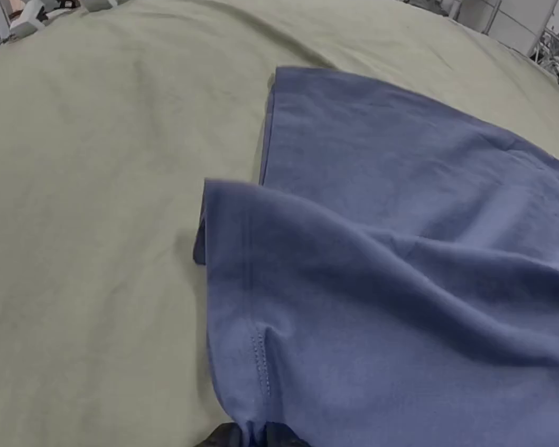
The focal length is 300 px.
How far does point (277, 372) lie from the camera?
0.116 m

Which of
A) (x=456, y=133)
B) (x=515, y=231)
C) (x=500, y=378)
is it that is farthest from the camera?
(x=456, y=133)

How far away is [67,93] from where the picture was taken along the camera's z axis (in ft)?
0.792

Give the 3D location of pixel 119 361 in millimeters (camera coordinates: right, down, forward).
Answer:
(-69, 57, 106)

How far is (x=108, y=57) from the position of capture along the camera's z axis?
0.292m

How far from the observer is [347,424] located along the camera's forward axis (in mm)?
112

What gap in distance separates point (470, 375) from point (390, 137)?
0.173 meters

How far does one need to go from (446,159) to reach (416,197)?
0.205 feet

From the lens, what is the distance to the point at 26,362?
98mm

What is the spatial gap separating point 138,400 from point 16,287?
0.326 feet

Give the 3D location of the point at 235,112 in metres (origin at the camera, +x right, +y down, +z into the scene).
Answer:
(-0.031, -0.083, 0.215)

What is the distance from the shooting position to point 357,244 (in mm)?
139

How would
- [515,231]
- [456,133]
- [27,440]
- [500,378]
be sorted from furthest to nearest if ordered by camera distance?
[456,133] > [515,231] > [500,378] > [27,440]

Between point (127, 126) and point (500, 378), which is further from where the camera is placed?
point (127, 126)

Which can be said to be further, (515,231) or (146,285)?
(515,231)

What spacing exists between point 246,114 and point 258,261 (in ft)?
0.411

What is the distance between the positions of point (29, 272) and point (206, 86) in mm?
195

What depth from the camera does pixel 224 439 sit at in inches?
3.00

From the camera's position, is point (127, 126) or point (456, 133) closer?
point (127, 126)

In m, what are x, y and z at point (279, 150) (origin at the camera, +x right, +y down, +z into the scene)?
(0.000, -0.047, 0.193)

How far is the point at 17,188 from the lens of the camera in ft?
0.535

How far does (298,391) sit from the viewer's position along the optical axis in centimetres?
11.4

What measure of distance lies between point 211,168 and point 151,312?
92mm
